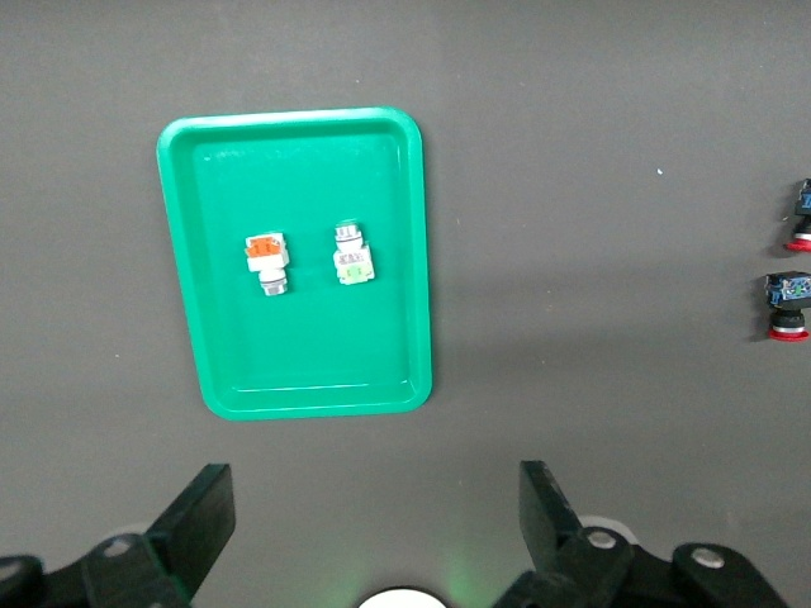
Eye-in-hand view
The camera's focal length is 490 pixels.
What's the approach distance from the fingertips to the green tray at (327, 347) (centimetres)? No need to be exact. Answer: I'd say 41 cm.
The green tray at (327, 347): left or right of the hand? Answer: For the green tray at (327, 347), it's left.
